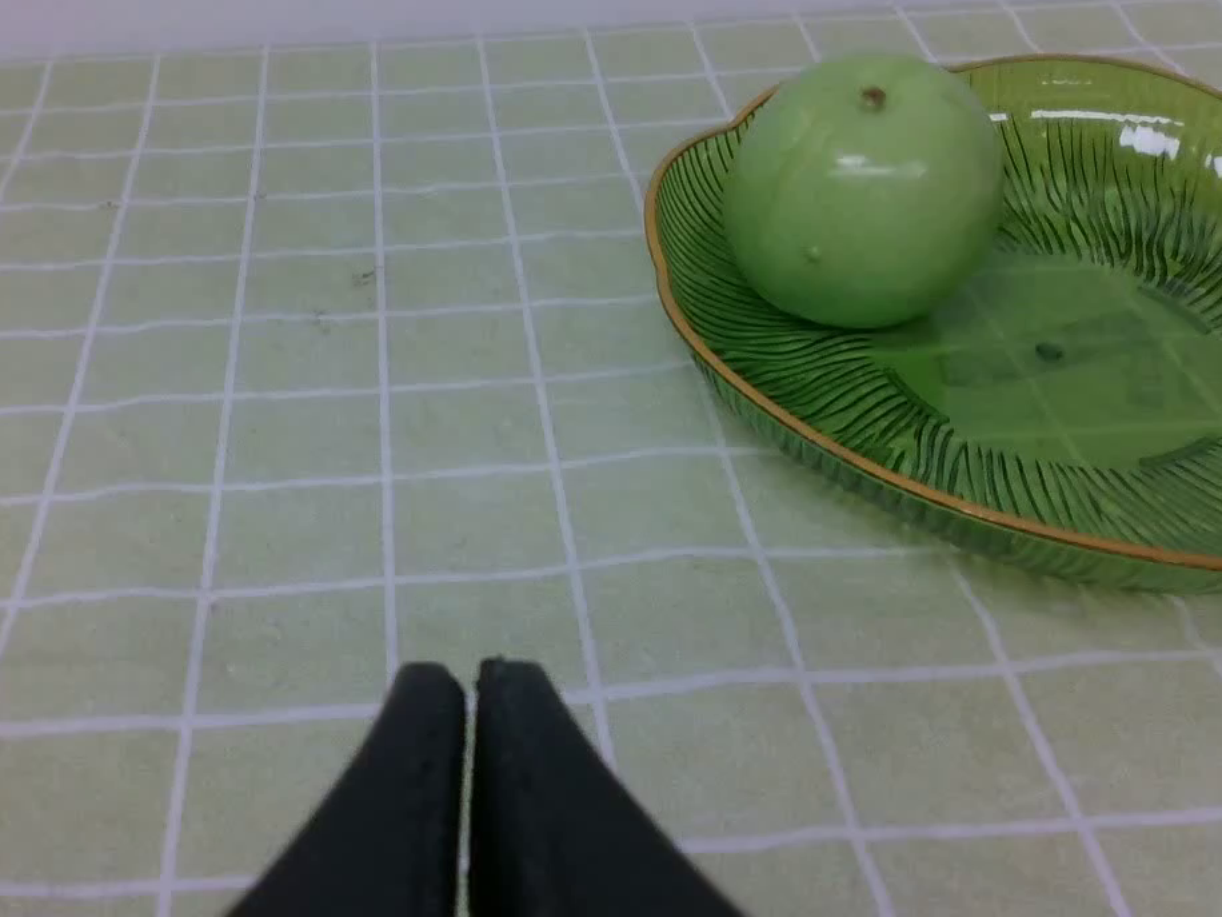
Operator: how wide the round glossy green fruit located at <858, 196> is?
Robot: 0.076 m.
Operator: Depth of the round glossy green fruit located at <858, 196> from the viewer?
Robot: 0.339 m.
